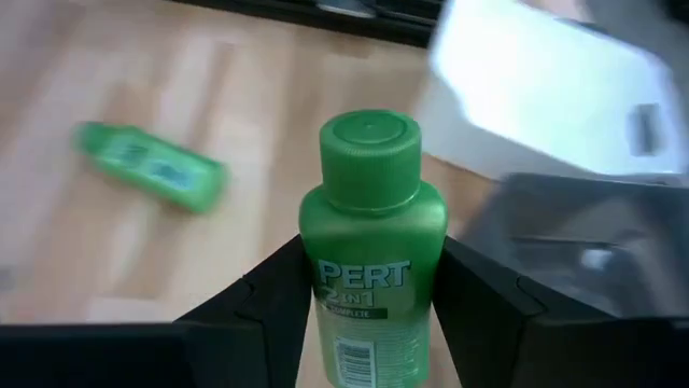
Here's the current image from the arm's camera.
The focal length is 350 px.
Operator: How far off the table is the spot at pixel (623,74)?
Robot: 7.3 cm
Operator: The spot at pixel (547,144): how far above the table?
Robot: 5.8 cm
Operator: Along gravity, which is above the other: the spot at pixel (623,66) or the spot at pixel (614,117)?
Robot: the spot at pixel (623,66)
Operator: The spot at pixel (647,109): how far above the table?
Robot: 6.6 cm
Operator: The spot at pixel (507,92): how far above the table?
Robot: 6.7 cm
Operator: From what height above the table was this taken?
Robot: 23.7 cm
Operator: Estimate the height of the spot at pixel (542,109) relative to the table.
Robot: 6.0 cm
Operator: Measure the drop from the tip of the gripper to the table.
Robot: 13.7 cm
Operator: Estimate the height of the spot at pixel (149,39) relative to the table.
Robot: 0.0 cm
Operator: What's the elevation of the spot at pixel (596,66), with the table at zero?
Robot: 7.3 cm
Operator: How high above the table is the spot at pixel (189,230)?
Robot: 0.0 cm
